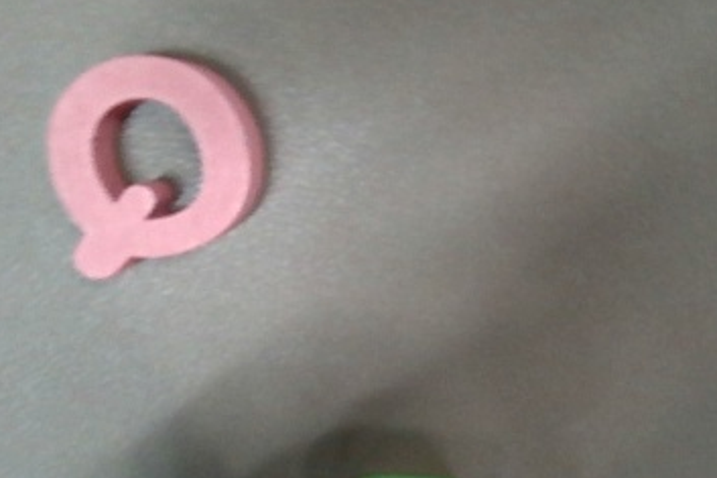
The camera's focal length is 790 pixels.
Q: To be horizontally centred in the wrist-camera photo, does the pink letter at pixel (x=128, y=222) need to move right or left?
A: Right.
Q: With the gripper camera view in mind, would the pink letter at pixel (x=128, y=222) be wider than 2.9 inches?
A: No.
